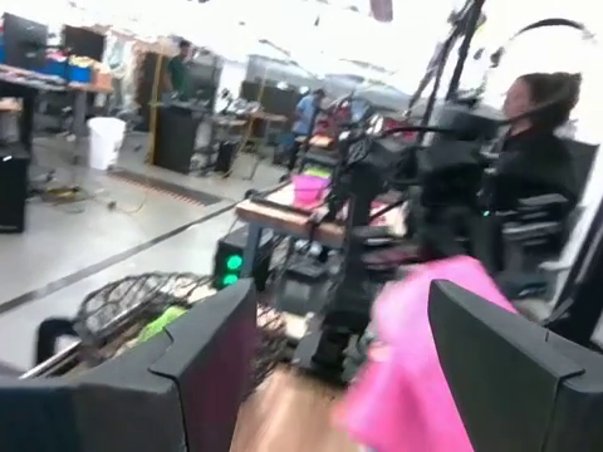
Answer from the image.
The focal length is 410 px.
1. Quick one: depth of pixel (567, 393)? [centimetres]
about 5.8 centimetres
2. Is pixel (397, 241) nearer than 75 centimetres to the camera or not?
yes
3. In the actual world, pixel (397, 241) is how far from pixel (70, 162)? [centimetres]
about 549.2 centimetres
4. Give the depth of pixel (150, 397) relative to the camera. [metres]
about 0.050 metres
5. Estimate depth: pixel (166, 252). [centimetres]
about 328.0 centimetres
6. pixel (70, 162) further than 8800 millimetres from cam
no
